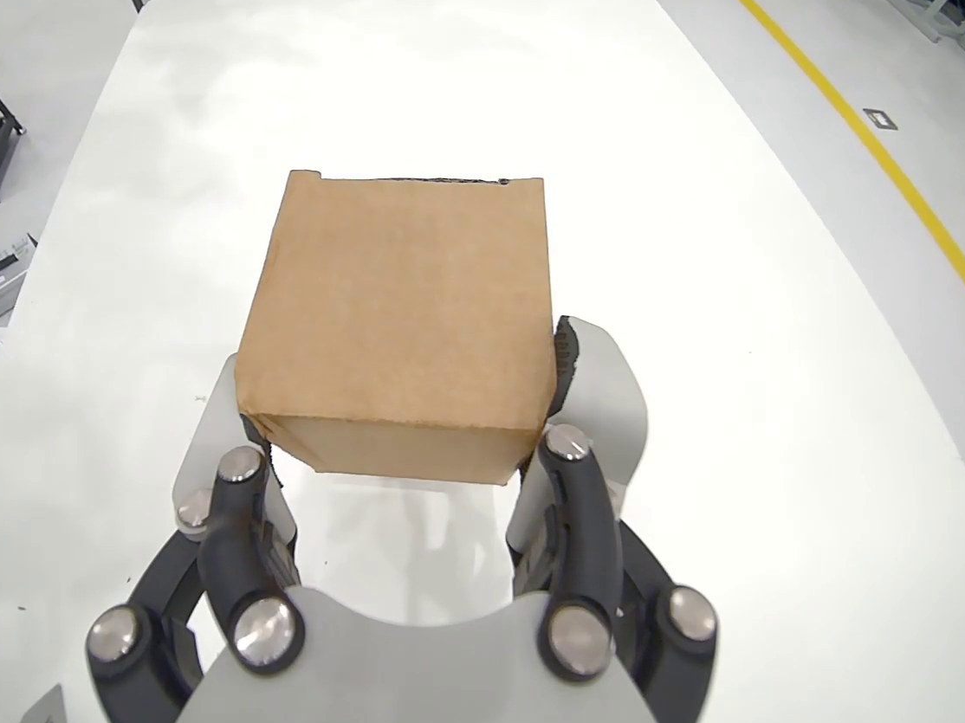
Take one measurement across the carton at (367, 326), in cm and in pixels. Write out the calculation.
Real size ~ 7.8 cm
Endpoints: (246, 322), (551, 333)
Size in the image = sqrt((551 - 246)**2 + (333 - 322)**2) = 305 px
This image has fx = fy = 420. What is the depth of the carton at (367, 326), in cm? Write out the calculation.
Distance = focal length * real size / size in the image = 420 * 7.8 / 305 = 10.7 cm
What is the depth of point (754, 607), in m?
0.19
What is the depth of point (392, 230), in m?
0.12
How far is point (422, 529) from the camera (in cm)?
20.9
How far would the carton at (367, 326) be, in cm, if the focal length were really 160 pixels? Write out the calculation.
Distance = focal length * real size / size in the image = 160 * 7.8 / 305 = 4.1 cm
